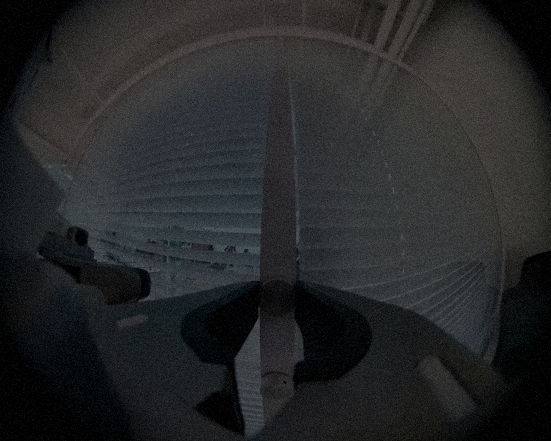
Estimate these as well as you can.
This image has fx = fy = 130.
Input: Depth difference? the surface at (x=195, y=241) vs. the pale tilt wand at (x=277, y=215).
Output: 5.0 cm
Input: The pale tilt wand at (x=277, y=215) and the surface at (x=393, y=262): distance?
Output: 17.5 cm
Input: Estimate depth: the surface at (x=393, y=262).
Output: 13.9 cm
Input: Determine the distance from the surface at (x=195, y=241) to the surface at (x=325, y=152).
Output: 22.4 cm
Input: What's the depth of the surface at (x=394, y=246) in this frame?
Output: 14.2 cm
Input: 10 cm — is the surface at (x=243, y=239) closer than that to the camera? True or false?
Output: False
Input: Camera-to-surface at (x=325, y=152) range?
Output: 17.5 cm
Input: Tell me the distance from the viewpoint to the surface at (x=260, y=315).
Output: 9.5 cm
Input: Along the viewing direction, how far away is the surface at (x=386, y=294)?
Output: 13.1 cm
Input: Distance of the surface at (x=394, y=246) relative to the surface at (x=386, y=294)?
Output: 6.6 cm
